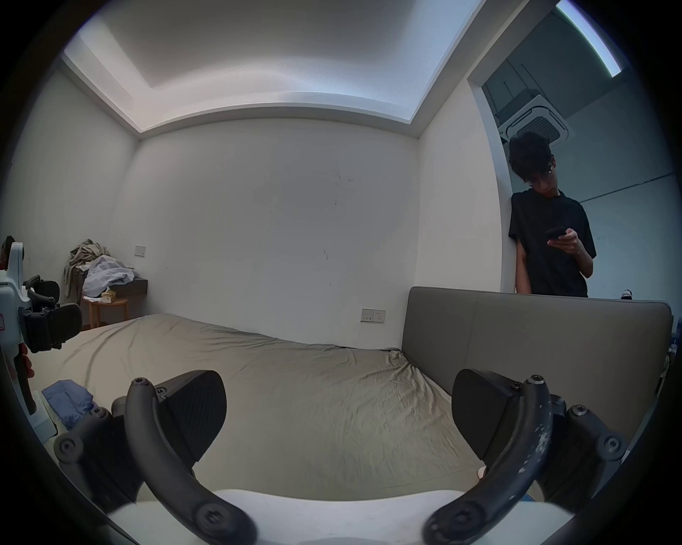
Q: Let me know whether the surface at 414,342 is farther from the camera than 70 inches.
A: no
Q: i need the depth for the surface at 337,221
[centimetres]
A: 141.6 centimetres
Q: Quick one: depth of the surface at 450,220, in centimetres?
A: 103.6 centimetres
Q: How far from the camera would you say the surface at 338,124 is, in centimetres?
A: 144.5 centimetres
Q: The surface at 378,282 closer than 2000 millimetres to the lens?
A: yes
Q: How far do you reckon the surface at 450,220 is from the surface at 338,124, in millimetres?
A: 1252 millimetres
